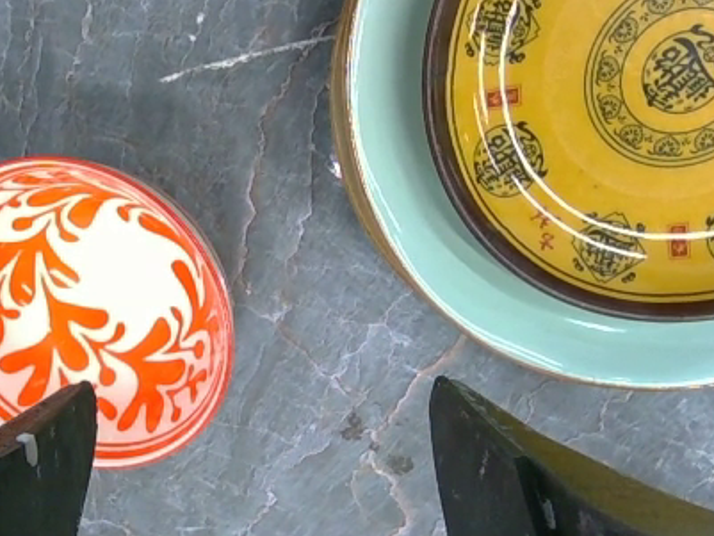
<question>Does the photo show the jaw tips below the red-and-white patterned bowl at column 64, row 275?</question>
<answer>yes</answer>
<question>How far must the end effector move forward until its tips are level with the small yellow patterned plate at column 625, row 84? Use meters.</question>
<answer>0.102 m</answer>
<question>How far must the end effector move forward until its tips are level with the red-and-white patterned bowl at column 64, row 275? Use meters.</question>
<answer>0.109 m</answer>
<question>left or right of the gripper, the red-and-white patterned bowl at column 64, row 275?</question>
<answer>left</answer>
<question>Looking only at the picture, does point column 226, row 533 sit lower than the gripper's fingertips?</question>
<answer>yes</answer>
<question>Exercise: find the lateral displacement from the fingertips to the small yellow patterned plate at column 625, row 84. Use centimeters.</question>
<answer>10.8 cm to the right</answer>
